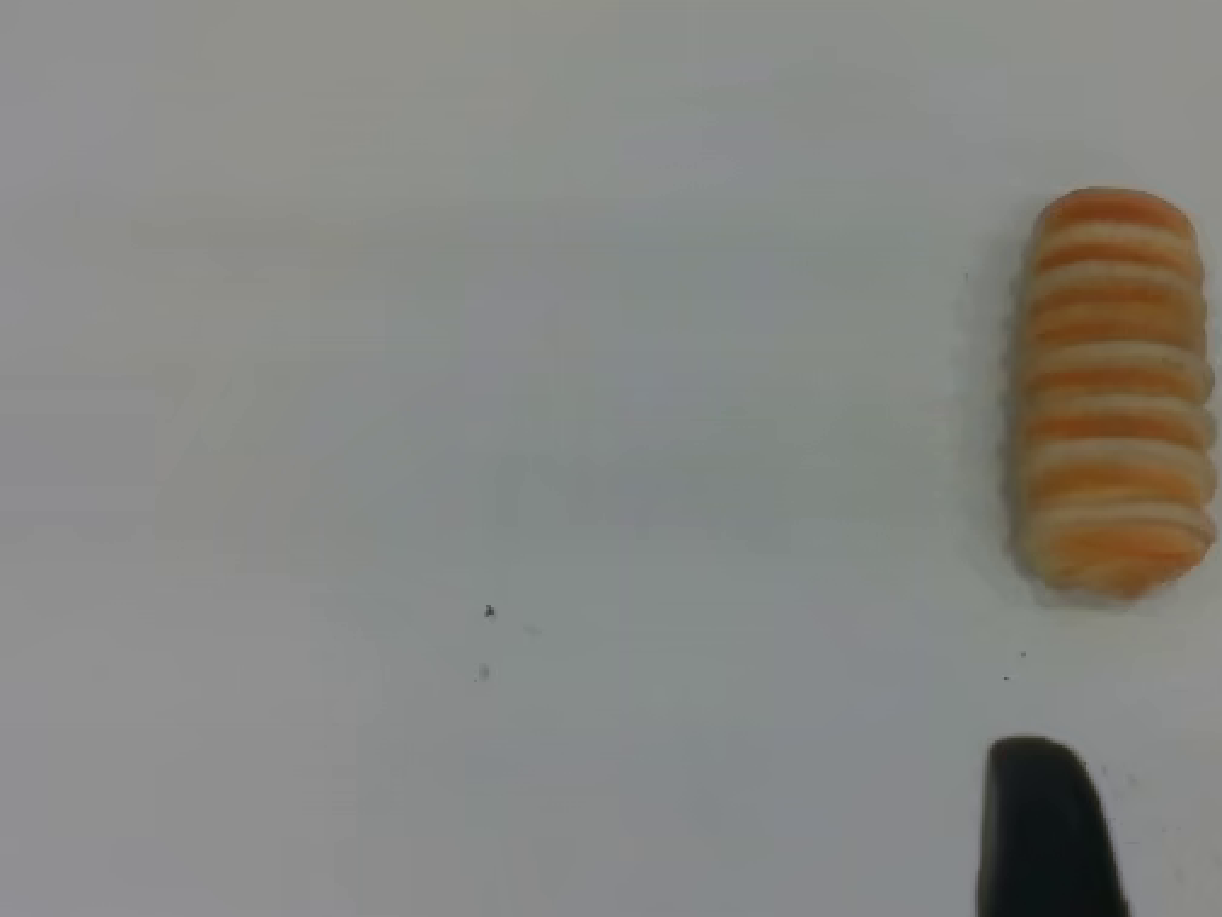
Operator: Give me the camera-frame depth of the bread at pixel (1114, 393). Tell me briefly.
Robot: The bread at pixel (1114, 393) sits 47 centimetres from the camera.
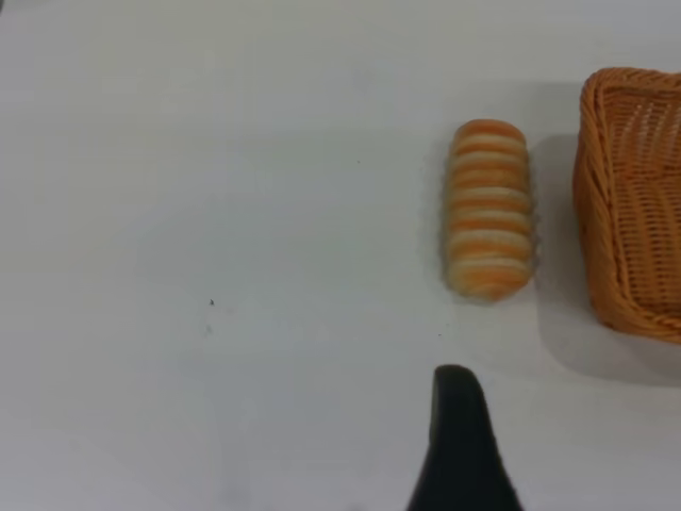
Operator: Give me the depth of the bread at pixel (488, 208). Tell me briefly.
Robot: The bread at pixel (488, 208) sits 47 centimetres from the camera.
